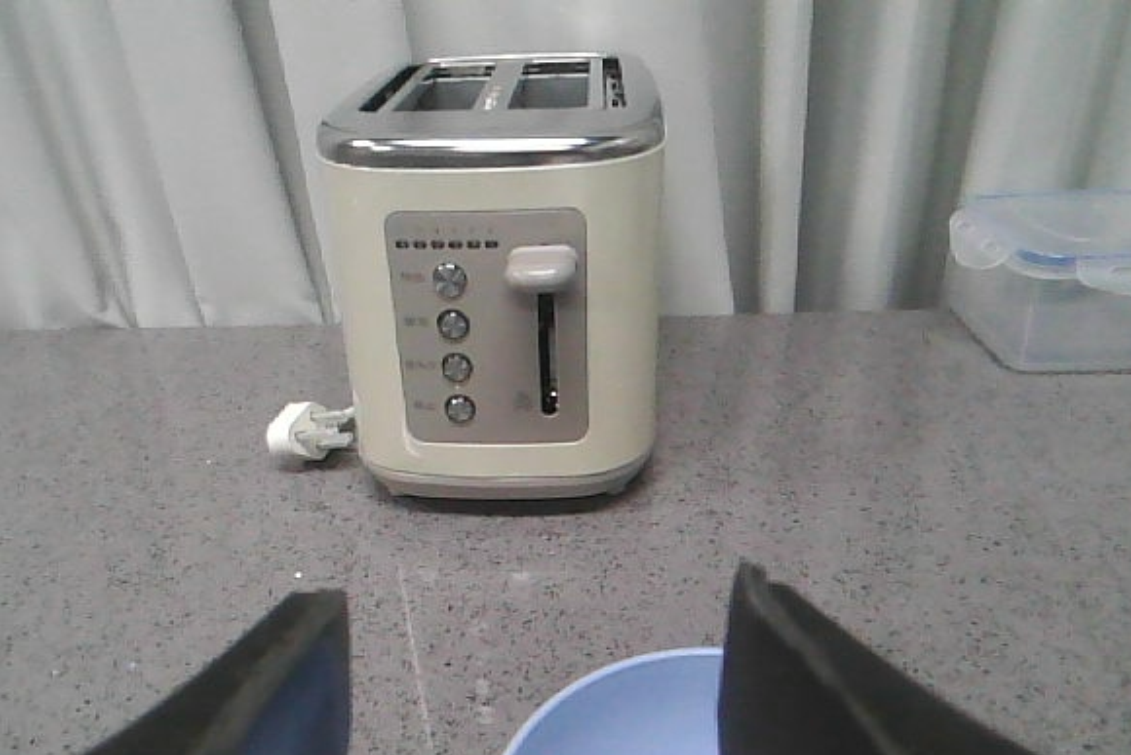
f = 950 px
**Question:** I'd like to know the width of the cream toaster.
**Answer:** 0.142 m

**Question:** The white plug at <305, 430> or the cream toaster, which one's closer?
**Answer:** the cream toaster

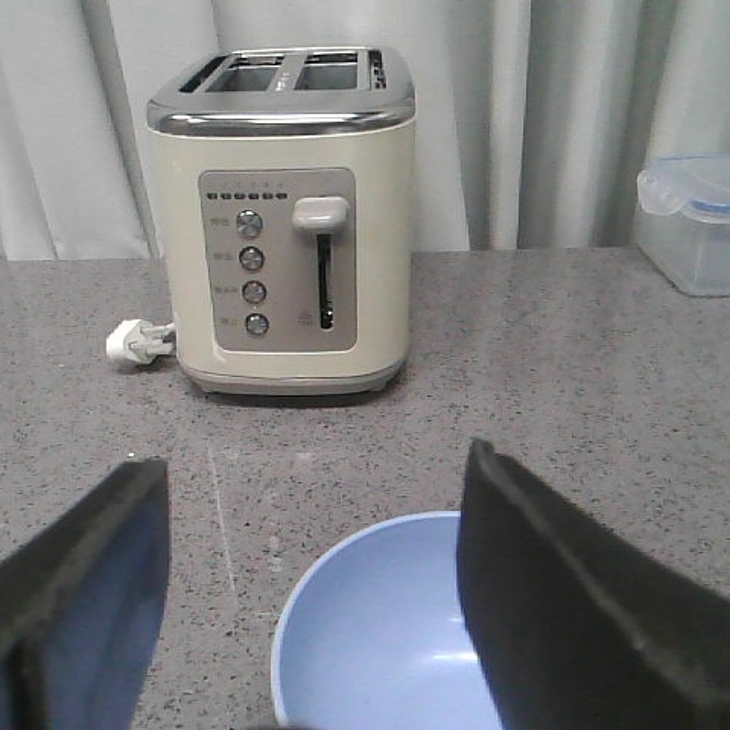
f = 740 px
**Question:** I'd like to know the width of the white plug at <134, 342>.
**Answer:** 0.038 m

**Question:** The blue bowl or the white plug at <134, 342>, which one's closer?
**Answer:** the blue bowl

